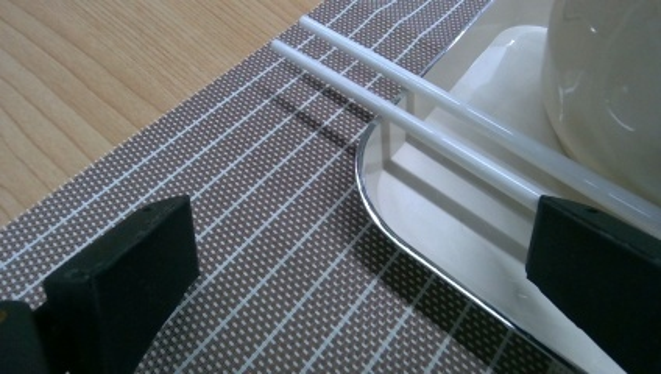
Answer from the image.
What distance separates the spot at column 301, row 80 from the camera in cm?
14.3 centimetres
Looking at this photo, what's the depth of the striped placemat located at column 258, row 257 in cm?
10.6 centimetres
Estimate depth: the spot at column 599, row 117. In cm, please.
8.7 centimetres
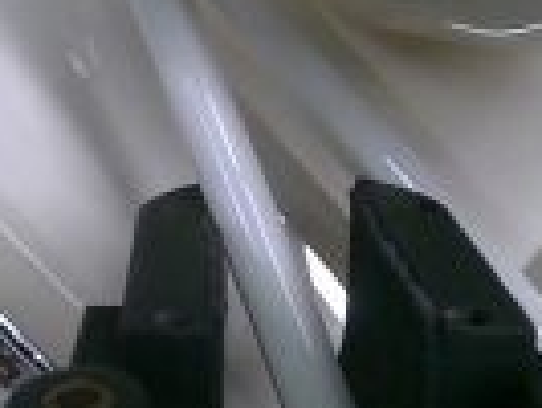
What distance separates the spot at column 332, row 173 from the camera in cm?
12.4 centimetres
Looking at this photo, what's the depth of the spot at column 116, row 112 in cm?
12.3 centimetres
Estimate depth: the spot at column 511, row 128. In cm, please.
13.5 centimetres
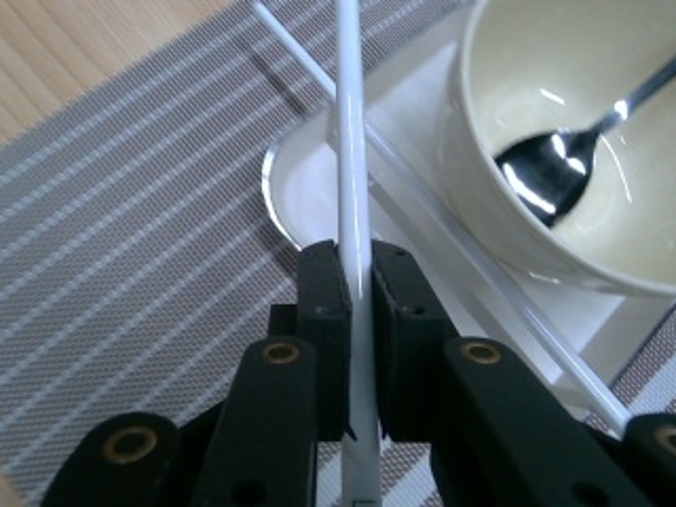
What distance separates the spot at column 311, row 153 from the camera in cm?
19.1 centimetres
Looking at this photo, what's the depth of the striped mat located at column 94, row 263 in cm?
16.9 centimetres
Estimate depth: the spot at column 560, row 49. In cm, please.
18.8 centimetres
